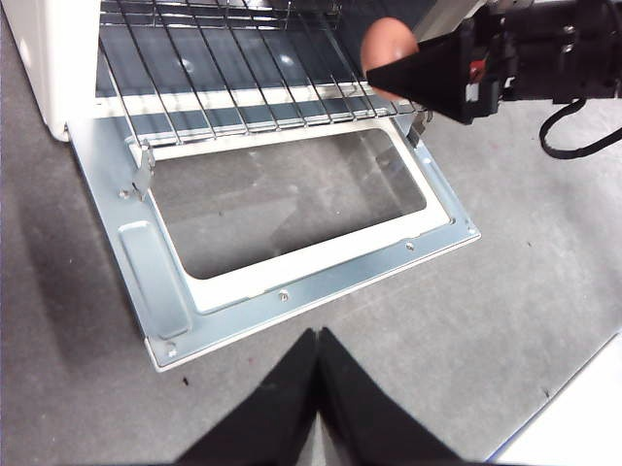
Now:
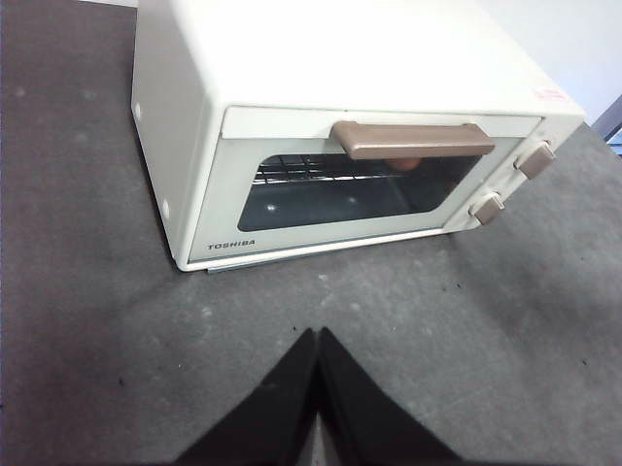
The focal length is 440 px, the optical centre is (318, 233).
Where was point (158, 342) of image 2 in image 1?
[40, 233]
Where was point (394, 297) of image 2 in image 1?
[337, 177]
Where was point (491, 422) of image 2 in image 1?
[437, 304]
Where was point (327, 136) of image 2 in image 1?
out of view
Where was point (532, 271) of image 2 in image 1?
[484, 148]
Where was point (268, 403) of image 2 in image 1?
on the gripper
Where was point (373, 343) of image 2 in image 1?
[314, 227]
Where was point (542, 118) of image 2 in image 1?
out of view
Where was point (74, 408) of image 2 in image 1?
out of view
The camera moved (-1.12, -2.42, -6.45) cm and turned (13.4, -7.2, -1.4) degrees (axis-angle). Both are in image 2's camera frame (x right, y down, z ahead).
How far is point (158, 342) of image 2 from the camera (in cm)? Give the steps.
Same point in image 1: (40, 233)
Lens distortion: small
Corrected for the turn = (40, 233) rotated by (-13.4, 7.2, 1.4) degrees = (105, 328)
Shift in x = 105 - 158 = -53 px
Pixels from centre = 105 - 318 = -213 px
Depth = (focal length × move right - pixels from centre × move ahead) / shift = (440 × (-1.12) - (-213) × (-6.45)) / (-53) = (-492.8 - 1373.85) / (-53) = -1866.65 / (-53) = 35.2 cm
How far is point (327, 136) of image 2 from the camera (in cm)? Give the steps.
Same point in image 1: out of view, so can't triangulate
Estimated depth ≈ 29.7 cm
